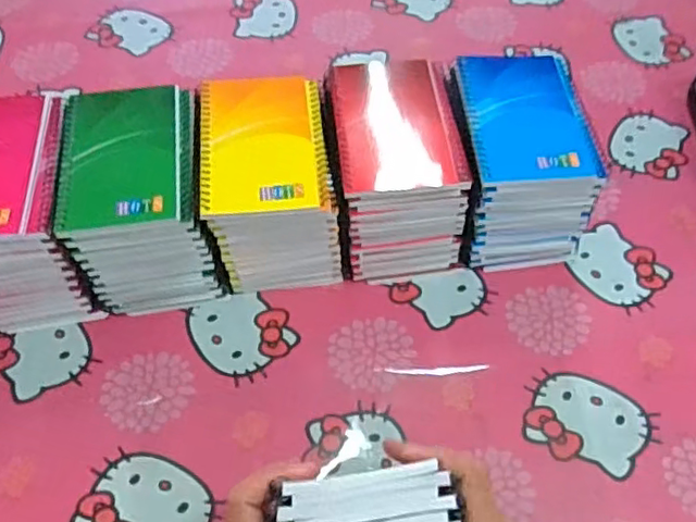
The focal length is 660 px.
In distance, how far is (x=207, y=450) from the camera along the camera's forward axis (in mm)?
471

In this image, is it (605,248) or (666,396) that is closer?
(666,396)

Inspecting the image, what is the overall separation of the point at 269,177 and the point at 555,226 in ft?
0.746

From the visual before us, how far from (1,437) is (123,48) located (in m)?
0.424

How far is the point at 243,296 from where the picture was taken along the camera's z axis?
54.0cm

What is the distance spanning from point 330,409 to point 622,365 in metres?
0.229

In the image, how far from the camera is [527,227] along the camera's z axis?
52.1 centimetres

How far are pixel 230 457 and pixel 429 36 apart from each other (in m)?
0.496

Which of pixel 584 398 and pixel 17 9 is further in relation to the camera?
pixel 17 9

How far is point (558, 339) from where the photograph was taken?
1.726 ft

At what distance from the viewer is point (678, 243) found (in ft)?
1.897

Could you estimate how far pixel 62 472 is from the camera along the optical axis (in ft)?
1.513

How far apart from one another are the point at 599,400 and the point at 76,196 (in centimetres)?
40.5

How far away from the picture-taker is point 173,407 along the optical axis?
49.0cm

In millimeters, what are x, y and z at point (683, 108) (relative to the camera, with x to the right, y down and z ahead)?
(339, -154, 672)

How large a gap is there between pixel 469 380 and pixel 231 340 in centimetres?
18.7

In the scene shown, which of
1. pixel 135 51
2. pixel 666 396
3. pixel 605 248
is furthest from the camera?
pixel 135 51

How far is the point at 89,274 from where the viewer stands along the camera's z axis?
474 millimetres

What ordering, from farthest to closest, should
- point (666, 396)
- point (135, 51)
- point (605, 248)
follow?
point (135, 51) > point (605, 248) > point (666, 396)

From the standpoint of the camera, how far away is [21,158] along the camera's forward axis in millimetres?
470

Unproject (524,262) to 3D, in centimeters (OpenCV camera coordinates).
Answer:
(14.9, 0.1, 56.0)

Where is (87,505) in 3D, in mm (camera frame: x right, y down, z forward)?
(-178, 167, 450)
